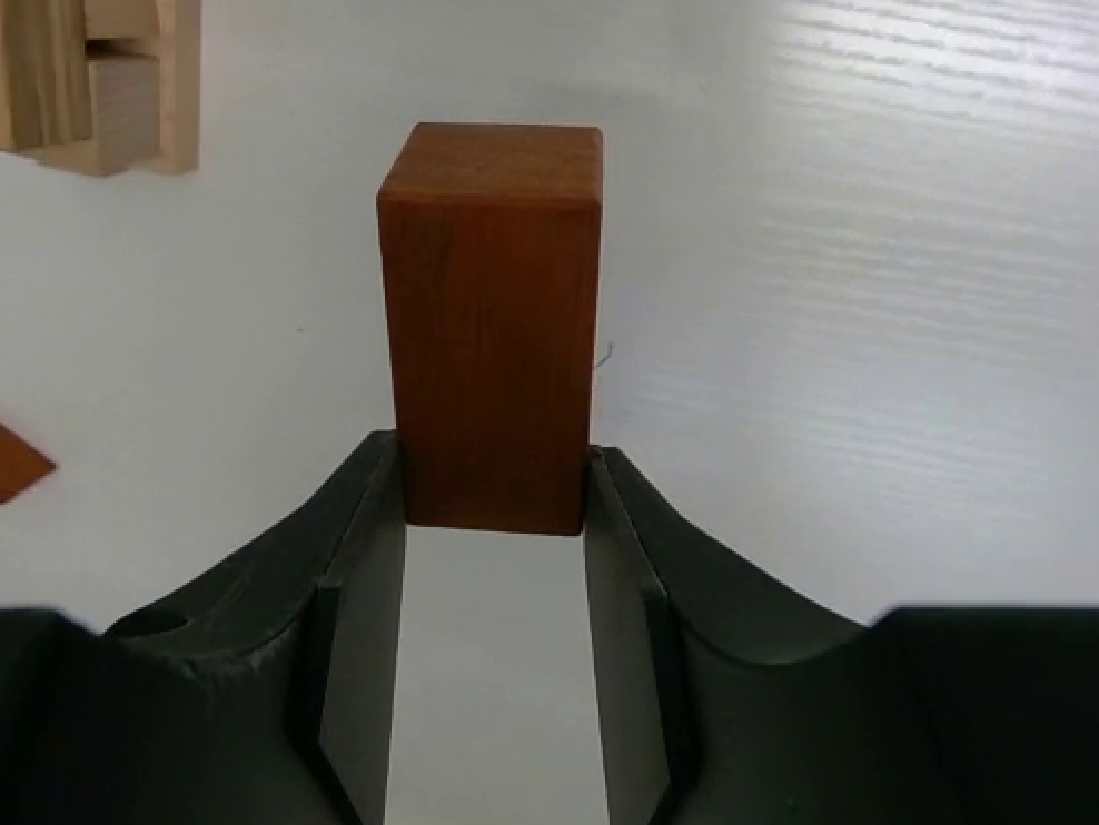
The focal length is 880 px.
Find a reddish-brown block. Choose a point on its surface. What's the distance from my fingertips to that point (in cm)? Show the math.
Where the fingertips would meet: pixel (491, 460), depth ≈ 14.9 cm
Reddish-brown block: pixel (488, 210), depth ≈ 11.6 cm
Forward = object depth - fingertip depth = 11.6 - 14.9 = -3.3 cm
Right of the fingertips ≈ 0.0 cm
Down from the fingertips ≈ -3.8 cm
Distance = sqrt(forward^2 + right^2 + down^2) = sqrt((-3.3)^2 + 0.0^2 + (-3.8)^2) = 5.0 cm
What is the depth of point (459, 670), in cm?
32.5
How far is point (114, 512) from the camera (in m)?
0.337
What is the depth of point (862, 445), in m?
0.263
